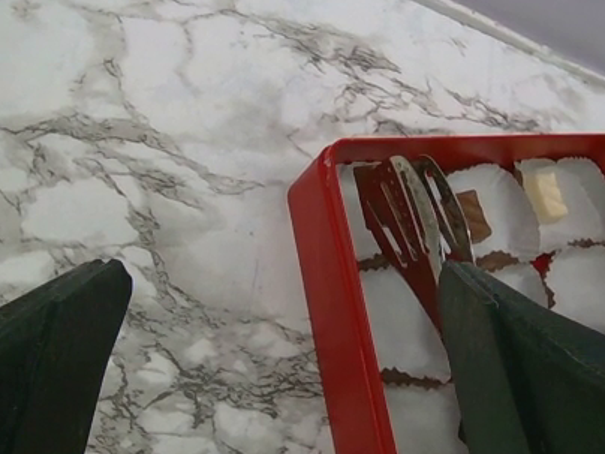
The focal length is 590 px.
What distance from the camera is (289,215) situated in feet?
1.19

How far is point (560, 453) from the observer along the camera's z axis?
0.272ft

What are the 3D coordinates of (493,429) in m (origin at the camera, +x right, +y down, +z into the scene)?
(0.036, 0.038, 0.111)

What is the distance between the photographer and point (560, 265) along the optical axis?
397 mm

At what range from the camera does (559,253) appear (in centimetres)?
40.0

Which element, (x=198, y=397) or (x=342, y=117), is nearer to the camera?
(x=198, y=397)

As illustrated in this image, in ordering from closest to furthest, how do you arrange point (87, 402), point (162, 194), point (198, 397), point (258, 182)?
point (87, 402)
point (198, 397)
point (162, 194)
point (258, 182)

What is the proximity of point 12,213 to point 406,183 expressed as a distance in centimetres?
21.1

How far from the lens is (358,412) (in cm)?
29.4

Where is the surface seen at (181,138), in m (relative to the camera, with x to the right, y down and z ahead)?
(-0.073, -0.053, 0.352)

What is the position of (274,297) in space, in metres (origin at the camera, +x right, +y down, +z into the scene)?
(-0.016, 0.040, 0.342)

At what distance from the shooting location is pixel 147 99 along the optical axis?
0.35 m

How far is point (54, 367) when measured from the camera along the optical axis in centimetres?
11.2

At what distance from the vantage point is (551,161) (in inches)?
16.59

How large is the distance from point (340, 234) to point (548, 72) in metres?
0.30

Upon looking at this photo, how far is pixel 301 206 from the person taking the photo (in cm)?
34.3

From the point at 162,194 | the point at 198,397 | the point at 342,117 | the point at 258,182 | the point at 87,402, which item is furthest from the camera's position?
the point at 342,117

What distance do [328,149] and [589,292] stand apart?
21.6cm

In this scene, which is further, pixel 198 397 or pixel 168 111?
pixel 168 111

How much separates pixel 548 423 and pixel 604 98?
49.2 centimetres

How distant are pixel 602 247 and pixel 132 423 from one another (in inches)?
13.14

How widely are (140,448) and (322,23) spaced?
0.988 ft

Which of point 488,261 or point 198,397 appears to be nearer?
point 198,397
